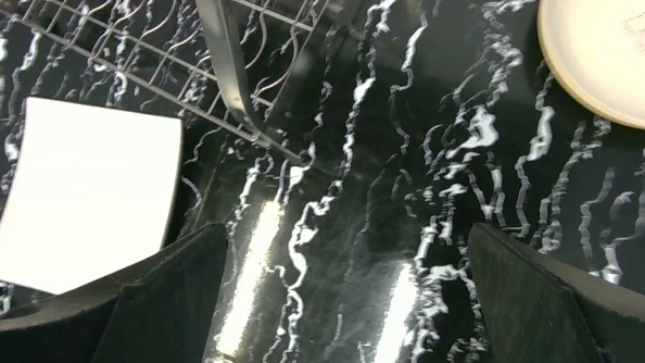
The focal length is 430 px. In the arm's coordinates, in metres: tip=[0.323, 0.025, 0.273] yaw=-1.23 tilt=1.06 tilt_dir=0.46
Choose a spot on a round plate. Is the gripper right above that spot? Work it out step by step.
Round plate: at (616, 13)
Where the gripper would land: (405, 247)
Error right in the image ≈ 0.198 m
Error up in the image ≈ 0.207 m
Image right, in the arm's axes = (cos(yaw), sin(yaw)) = (cos(-1.23), sin(-1.23)) = (0.334, -0.942)
Image up, in the arm's axes = (-sin(yaw), cos(yaw)) = (0.942, 0.334)
Move = error right * image right + error up * image up = 0.198 * (0.334, -0.942) + 0.207 * (0.942, 0.334) = (0.261, -0.117) m
Target = tip + move = (0.323, 0.025) + (0.261, -0.117) = (0.584, -0.092) m
Length of the move = sqrt(0.261^2 + (-0.117)^2) = 0.286 m
Lined up (within 0.02 m)? 0.286 >= 0.02, so no
